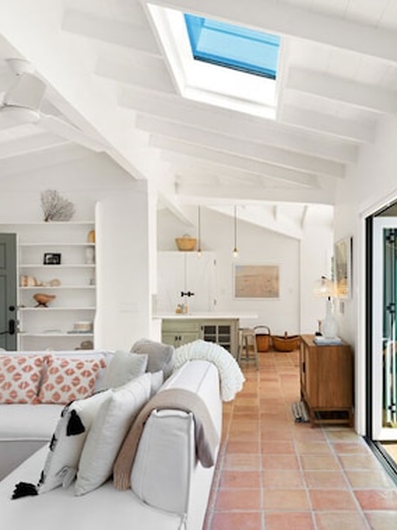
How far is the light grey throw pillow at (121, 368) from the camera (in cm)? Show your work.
Edges: (96, 383), (148, 357)
Real span ≈ 40.6 cm
Span in the image = √((148 − 96)² + (383 − 357)²) = 58 px
Focal length ≈ 490 px
Distance = focal length × real span ÷ span in the image = 490 × 40.6 ÷ 58 = 343.0 cm
